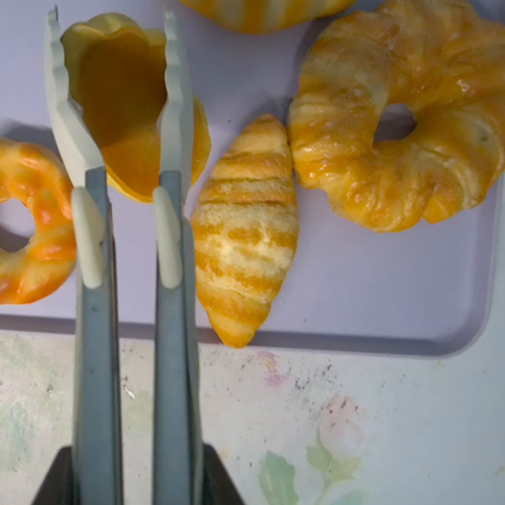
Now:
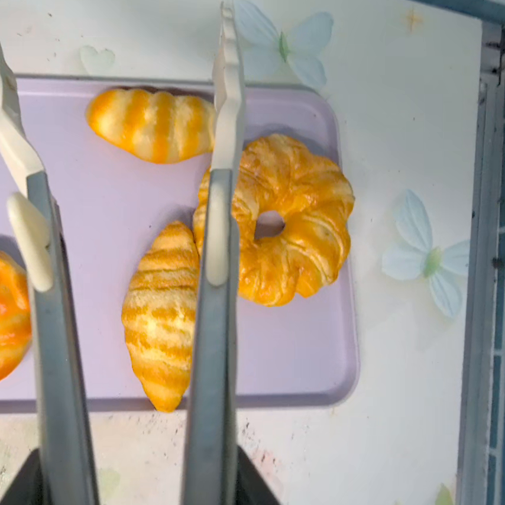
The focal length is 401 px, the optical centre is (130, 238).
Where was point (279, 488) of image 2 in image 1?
[360, 437]
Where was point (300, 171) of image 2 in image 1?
[457, 44]
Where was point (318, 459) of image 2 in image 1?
[412, 411]
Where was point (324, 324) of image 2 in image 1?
[447, 257]
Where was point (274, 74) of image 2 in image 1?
out of view
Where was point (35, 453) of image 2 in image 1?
on the gripper
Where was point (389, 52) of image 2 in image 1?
out of view
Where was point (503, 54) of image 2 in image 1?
out of view
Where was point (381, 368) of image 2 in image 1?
out of view
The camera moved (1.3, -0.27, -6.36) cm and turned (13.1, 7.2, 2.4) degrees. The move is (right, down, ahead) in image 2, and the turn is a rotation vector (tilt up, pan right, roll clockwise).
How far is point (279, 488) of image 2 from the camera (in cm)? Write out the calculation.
Same point in image 1: (360, 437)
Lens distortion: small, but non-square pixels can throw off triangulation
Depth by eye ≈ 33.7 cm
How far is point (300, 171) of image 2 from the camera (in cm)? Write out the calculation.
Same point in image 1: (457, 44)
Lens distortion: small, but non-square pixels can throw off triangulation
Depth by eye ≈ 34.1 cm
